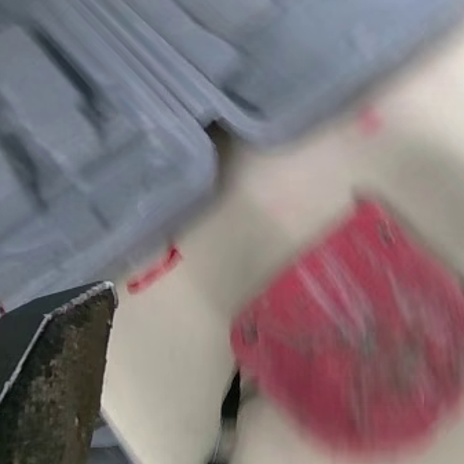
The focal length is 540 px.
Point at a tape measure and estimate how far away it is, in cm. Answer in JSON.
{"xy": [358, 321], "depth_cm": 14.9}
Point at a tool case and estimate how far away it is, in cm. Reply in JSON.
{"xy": [15, 113], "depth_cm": 18.7}
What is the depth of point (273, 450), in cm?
14.7
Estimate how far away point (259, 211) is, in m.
0.17
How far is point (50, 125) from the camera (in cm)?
18.3
